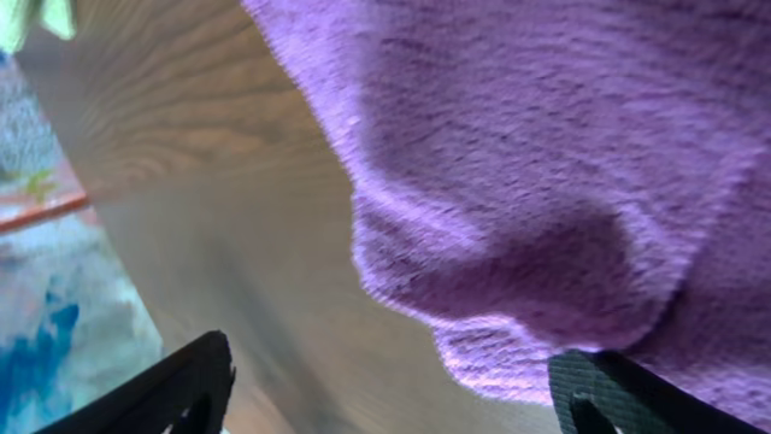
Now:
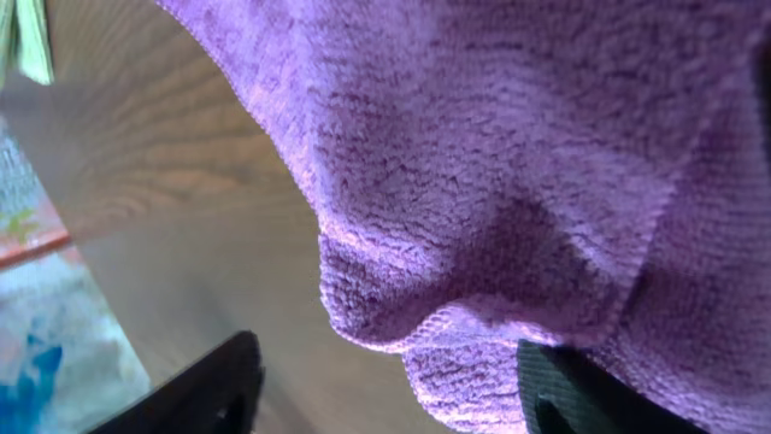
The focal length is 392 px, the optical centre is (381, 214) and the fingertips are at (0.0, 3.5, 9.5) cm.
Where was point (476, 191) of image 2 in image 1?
[529, 152]
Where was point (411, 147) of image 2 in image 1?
[461, 102]
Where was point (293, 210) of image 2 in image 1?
[322, 172]
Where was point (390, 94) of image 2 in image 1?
[447, 42]
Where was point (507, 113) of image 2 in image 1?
[576, 66]
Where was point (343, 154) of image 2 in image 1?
[388, 107]
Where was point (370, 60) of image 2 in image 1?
[428, 4]
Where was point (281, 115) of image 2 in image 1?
[317, 68]
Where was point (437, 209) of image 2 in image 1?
[484, 169]
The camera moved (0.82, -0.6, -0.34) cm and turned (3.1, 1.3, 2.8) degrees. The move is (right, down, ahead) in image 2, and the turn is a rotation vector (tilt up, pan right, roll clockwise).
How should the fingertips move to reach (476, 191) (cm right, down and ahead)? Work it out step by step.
Same point in image 1: (529, 152)
Lens distortion: small
With the camera's turn undone = (529, 152) rotated by (-3.1, -1.3, -2.8) degrees = (515, 167)
Disparity in x = 515 − 476 = 39 px
Pixels from centre = 515 − 381 = 134 px
Depth = (focal length × move right − pixels from centre × move ahead) ÷ disparity = (392 × 0.82 − 134 × (-0.34)) ÷ 39 = (321.44 − (-45.56)) ÷ 39 = 367 ÷ 39 = 9.4 cm
Right of the camera = (x − centre x) × depth ÷ focal length = (476 − 381) × 9.4 ÷ 392 = 2.3 cm
Down from the camera = (y − centre y) × depth ÷ focal length = (191 − 214) × 9.4 ÷ 392 = -0.6 cm
From the fingertips = (right, down, depth) − fingertips = (2.3, -0.6, 9.4) − (0.0, 3.5, 9.5) = (2.3, -4.1, -0.1) cm
Between the fingers? no
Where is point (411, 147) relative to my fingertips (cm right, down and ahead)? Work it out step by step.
Same point in image 1: (461, 102)
Lens distortion: small
With the camera's turn undone = (461, 102) rotated by (-3.1, -1.3, -2.8) degrees = (446, 122)
Disparity in x = 446 − 411 = 35 px
Pixels from centre = 446 − 381 = 65 px
Depth = (focal length × move right − pixels from centre × move ahead) ÷ disparity = (392 × 0.82 − 65 × (-0.34)) ÷ 35 = (321.44 − (-22.1)) ÷ 35 = 343.54 ÷ 35 = 9.8 cm
Right of the camera = (x − centre x) × depth ÷ focal length = (411 − 381) × 9.8 ÷ 392 = 0.8 cm
Down from the camera = (y − centre y) × depth ÷ focal length = (147 − 214) × 9.8 ÷ 392 = -1.7 cm
From the fingertips = (right, down, depth) − fingertips = (0.8, -1.7, 9.8) − (0.0, 3.5, 9.5) = (0.8, -5.2, 0.3) cm
Between the fingers? no
